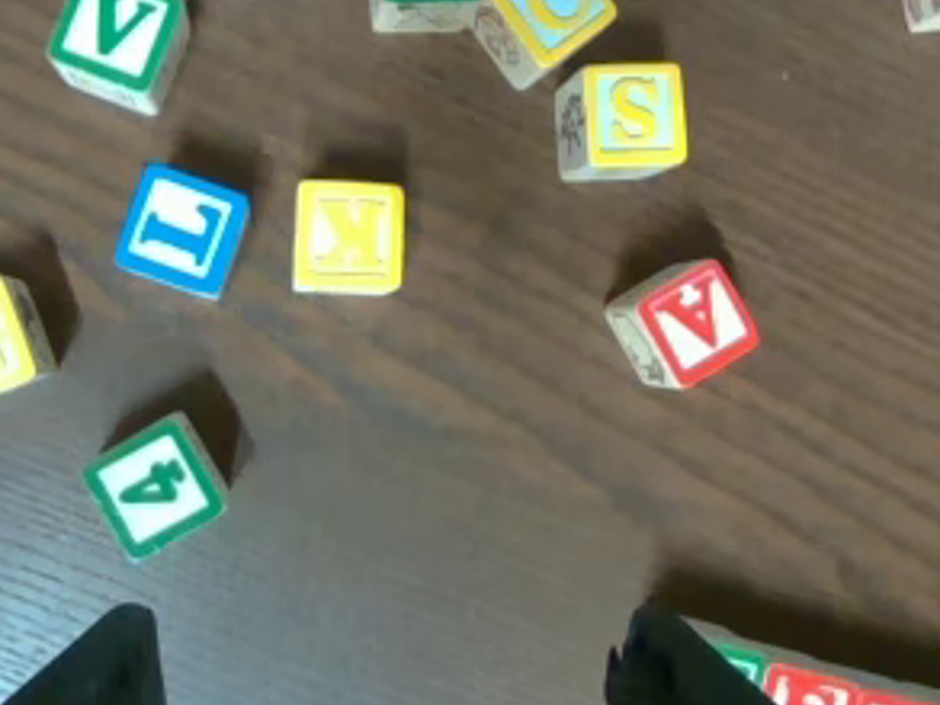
How wide does the hand have to open to take the pale-yellow-topped cube at 348,213?
3 cm
depth from camera for the pale-yellow-topped cube at 348,213
1. 46 cm
2. 71 cm
3. 29 cm
3.
